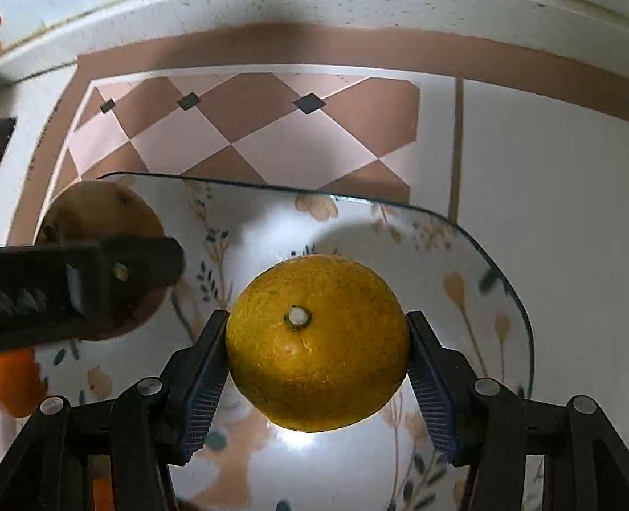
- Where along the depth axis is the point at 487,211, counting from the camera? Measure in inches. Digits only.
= 6.1
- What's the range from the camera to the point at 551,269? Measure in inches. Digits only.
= 5.7
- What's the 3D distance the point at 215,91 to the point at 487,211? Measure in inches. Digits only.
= 6.9
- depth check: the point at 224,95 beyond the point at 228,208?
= Yep.
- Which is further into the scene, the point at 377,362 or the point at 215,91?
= point at 215,91
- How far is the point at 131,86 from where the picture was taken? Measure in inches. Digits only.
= 8.7
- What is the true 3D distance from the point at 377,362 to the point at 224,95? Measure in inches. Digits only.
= 7.1
